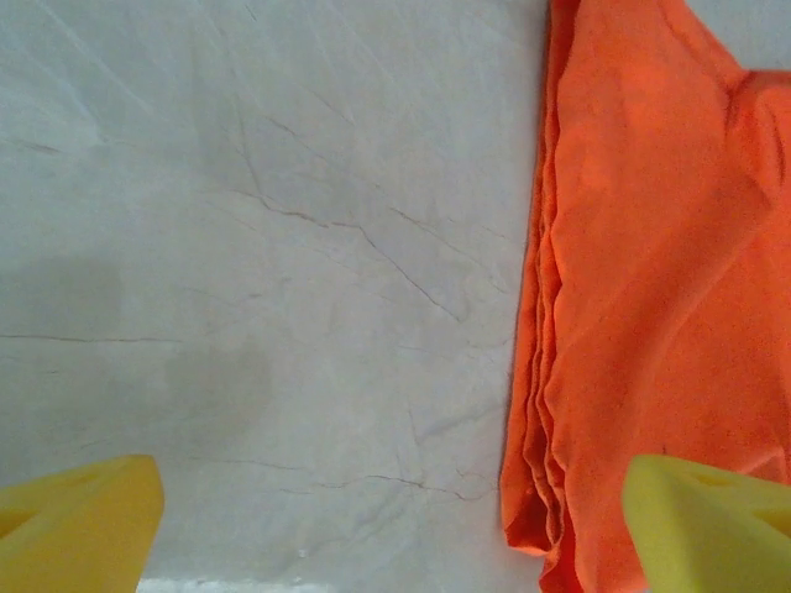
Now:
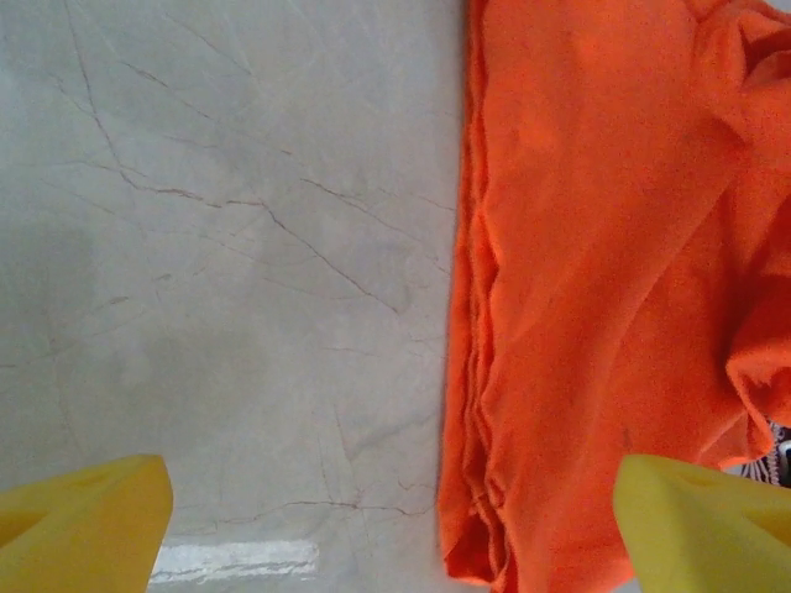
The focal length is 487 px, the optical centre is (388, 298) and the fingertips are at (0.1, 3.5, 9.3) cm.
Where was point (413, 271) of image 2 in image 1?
[472, 287]
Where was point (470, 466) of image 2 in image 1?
[530, 450]
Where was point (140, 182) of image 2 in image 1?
[273, 206]
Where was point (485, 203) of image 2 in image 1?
[553, 228]
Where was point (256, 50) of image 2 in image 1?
[358, 107]
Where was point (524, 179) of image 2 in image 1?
[585, 211]
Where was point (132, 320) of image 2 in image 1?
[261, 312]
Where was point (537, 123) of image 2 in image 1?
[596, 168]
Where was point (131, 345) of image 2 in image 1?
[259, 332]
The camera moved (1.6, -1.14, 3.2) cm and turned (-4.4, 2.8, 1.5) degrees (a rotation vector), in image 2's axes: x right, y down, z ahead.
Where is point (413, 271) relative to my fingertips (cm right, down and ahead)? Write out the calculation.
Same point in image 1: (472, 287)
Lens distortion: small
Without the rotation = (472, 287) rotated by (4.4, -2.8, -1.5) degrees = (447, 248)
Disparity in x = 447 - 413 = 34 px
Pixels from centre = 447 - 388 = 59 px
Depth = (focal length * move right - pixels from centre * move ahead) / disparity = (487 * 1.6 - 59 * 3.2) / 34 = (779.2 - 188.8) / 34 = 590.4 / 34 = 17.4 cm
Right of the camera = (x - centre x) * depth / focal length = (413 - 388) * 17.4 / 487 = 0.9 cm
Down from the camera = (y - centre y) * depth / focal length = (271 - 298) * 17.4 / 487 = -1.0 cm
From the fingertips = (right, down, depth) - fingertips = (0.9, -1.0, 17.4) - (0.1, 3.5, 9.3) = (0.8, -4.5, 8.1) cm
Between the fingers? no
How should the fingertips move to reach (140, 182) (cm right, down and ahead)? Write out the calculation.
Same point in image 1: (273, 206)
Lens distortion: small
Without the rotation = (273, 206) rotated by (4.4, -2.8, -1.5) degrees = (242, 169)
Disparity in x = 242 - 140 = 102 px
Pixels from centre = 242 - 388 = -146 px
Depth = (focal length * move right - pixels from centre * move ahead) / disparity = (487 * 1.6 - (-146) * 3.2) / 102 = (779.2 - (-467.2)) / 102 = 1246.4 / 102 = 12.2 cm
Right of the camera = (x - centre x) * depth / focal length = (140 - 388) * 12.2 / 487 = -6.2 cm
Down from the camera = (y - centre y) * depth / focal length = (182 - 298) * 12.2 / 487 = -2.9 cm
From the fingertips = (right, down, depth) - fingertips = (-6.2, -2.9, 12.2) - (0.1, 3.5, 9.3) = (-6.3, -6.4, 2.9) cm
Between the fingers? no
